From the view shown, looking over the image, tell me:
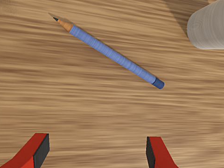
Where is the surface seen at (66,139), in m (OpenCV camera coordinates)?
(-0.046, 0.057, 0.228)

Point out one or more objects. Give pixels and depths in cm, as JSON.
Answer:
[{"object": "pen", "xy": [111, 53], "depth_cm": 22.8}]

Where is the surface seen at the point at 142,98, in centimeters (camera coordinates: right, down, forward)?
(3.4, 1.6, 25.2)

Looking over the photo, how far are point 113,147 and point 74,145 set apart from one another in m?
0.04

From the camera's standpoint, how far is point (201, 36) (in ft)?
0.80

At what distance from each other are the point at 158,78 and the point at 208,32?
7.1cm

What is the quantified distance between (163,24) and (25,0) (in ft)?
0.49

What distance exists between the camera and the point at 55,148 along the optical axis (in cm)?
22.5

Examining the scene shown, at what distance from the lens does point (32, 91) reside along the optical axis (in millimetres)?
215

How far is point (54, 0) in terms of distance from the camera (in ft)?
0.71

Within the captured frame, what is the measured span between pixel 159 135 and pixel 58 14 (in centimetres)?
17.4

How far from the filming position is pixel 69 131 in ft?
0.75

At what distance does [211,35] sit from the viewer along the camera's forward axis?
22.8 centimetres

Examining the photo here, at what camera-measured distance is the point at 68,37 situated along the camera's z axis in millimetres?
223

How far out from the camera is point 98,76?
0.770ft
